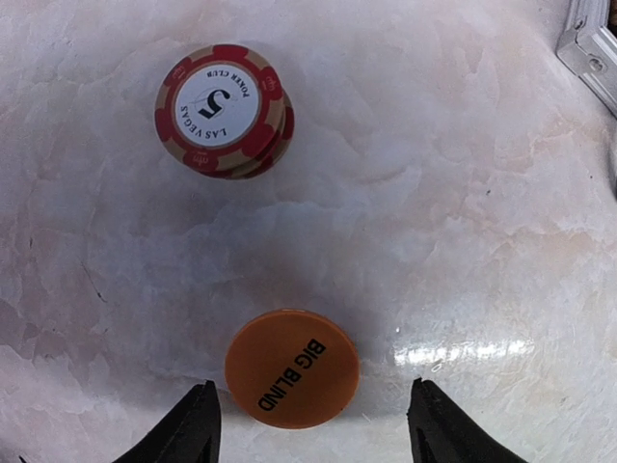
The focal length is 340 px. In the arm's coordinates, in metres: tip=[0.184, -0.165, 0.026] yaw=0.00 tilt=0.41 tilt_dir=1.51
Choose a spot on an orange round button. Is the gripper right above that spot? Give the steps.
Orange round button: pixel (292, 364)
Going straight down, the gripper lands at: (313, 396)
Offset right in the picture ≈ -0.006 m
Offset up in the picture ≈ 0.009 m
Picture right, in the arm's axes = (cos(yaw), sin(yaw)) = (cos(0.00), sin(0.00)) = (1.000, 0.000)
Picture up, in the arm's axes = (-sin(yaw), cos(yaw)) = (0.000, 1.000)
Move = offset right * picture right + offset up * picture up = -0.006 * (1.000, 0.000) + 0.009 * (0.000, 1.000) = (-0.006, 0.009) m
New position = tip + move = (0.184, -0.165) + (-0.006, 0.009) = (0.178, -0.156) m
Distance to move = sqrt((-0.006)^2 + 0.009^2) = 0.011 m
Lined up (within 0.02 m)? 0.011 < 0.02, so yes
